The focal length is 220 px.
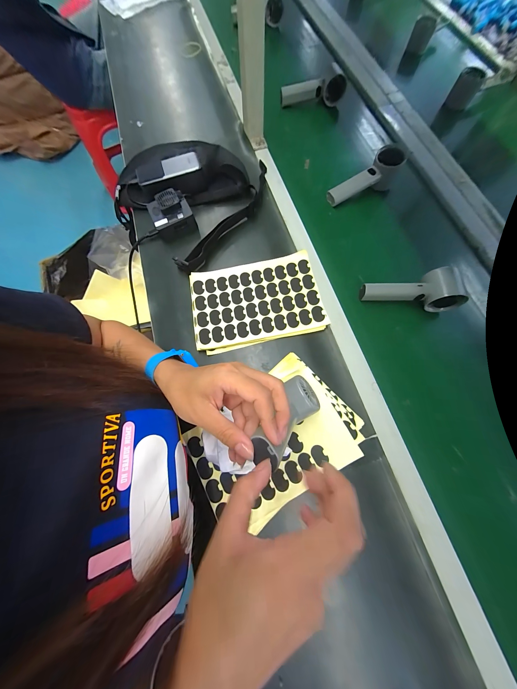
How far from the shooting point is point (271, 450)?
0.179 m

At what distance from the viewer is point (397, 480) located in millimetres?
305

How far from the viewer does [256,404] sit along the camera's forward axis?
0.181 m

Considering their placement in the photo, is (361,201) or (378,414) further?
(361,201)

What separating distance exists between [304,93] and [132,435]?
0.825 m

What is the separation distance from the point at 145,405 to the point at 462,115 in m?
0.988

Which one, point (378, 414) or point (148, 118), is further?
point (148, 118)

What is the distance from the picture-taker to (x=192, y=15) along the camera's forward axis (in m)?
0.712

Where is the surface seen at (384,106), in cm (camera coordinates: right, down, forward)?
(32.5, -61.2, 56.0)

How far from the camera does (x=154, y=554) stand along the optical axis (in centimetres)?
16.8

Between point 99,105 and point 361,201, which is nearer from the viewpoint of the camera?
point 361,201

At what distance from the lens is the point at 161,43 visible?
2.348ft

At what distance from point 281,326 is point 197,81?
2.594ft

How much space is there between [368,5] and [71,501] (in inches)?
58.89

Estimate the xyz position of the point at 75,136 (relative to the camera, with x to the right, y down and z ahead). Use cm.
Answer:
(-133.6, -152.2, 159.3)

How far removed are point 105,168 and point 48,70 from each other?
39.4 centimetres

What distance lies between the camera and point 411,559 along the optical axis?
28.1 cm

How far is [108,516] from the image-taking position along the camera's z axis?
162mm

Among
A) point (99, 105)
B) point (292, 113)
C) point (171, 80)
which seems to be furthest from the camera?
point (99, 105)

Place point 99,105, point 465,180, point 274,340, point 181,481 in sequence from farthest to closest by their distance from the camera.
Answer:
point 99,105 > point 465,180 > point 274,340 > point 181,481

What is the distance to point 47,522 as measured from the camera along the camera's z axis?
0.134 metres

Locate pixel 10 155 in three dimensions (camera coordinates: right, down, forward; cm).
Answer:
(-187.2, -143.0, 164.2)
